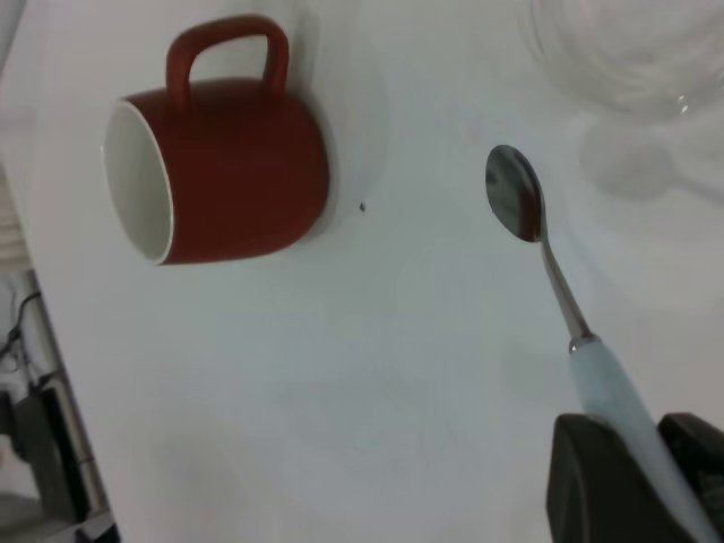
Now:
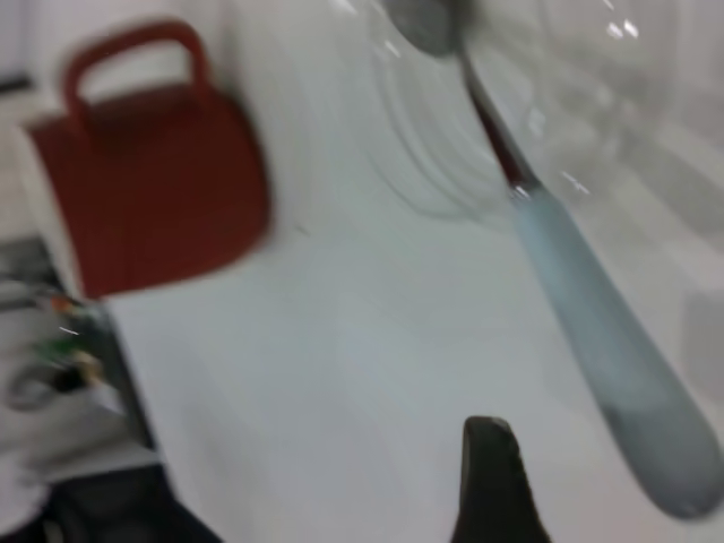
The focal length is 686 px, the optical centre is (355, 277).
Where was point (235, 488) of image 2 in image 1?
[218, 517]
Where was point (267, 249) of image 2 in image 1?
[312, 238]
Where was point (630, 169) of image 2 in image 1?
[713, 86]
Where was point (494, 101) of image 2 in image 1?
[592, 55]
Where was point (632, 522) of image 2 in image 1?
[703, 384]
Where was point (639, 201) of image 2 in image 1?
[720, 110]
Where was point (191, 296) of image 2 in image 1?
[195, 313]
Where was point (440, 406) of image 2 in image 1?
[506, 339]
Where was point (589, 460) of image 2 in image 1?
[664, 342]
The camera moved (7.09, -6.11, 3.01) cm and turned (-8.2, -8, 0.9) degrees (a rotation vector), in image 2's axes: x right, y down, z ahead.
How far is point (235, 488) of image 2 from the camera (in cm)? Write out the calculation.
Match in image 1: (218, 517)
Lens distortion: small
Without the rotation = (218, 517) rotated by (8.2, 8, -0.9) degrees = (322, 409)
Shift in x = 322 − 235 = 87 px
Pixels from centre = 322 − 355 = -33 px
Depth = (focal length × move right − pixels from centre × move ahead) / shift = (686 × 7.09 − (-33) × 3.01) / 87 = (4863.74 − (-99.33)) / 87 = 4963.07 / 87 = 57.0 cm
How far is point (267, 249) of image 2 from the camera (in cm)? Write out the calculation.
Match in image 1: (312, 238)
Lens distortion: small
Without the rotation = (312, 238) rotated by (8.2, 8, -0.9) degrees = (407, 138)
Shift in x = 407 − 267 = 140 px
Pixels from centre = 407 − 355 = 52 px
Depth = (focal length × move right − pixels from centre × move ahead) / shift = (686 × 7.09 − 52 × 3.01) / 140 = (4863.74 − 156.52) / 140 = 4707.22 / 140 = 33.6 cm
